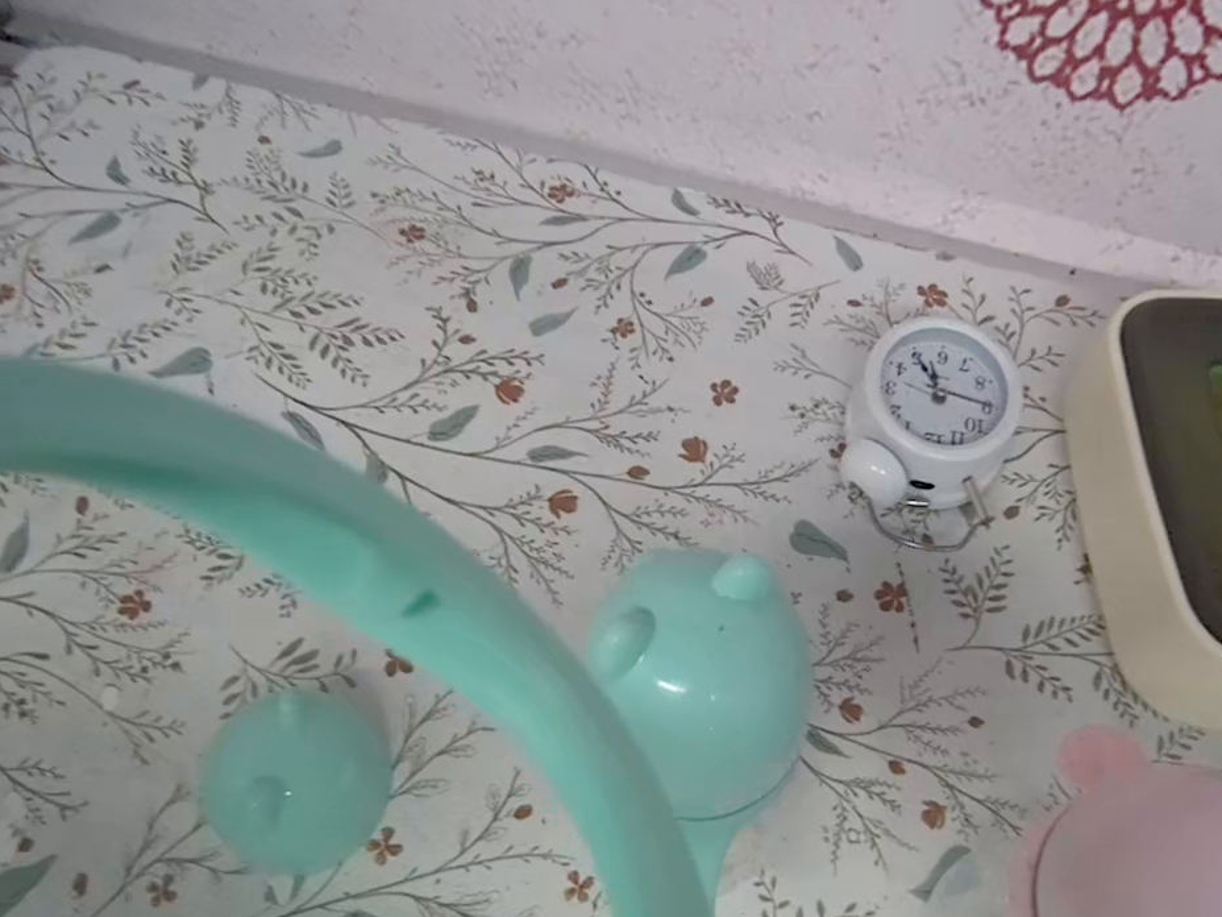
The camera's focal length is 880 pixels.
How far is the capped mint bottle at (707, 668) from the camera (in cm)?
23.9
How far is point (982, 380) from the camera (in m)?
0.46
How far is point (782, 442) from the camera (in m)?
0.49
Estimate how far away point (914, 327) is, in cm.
46.5
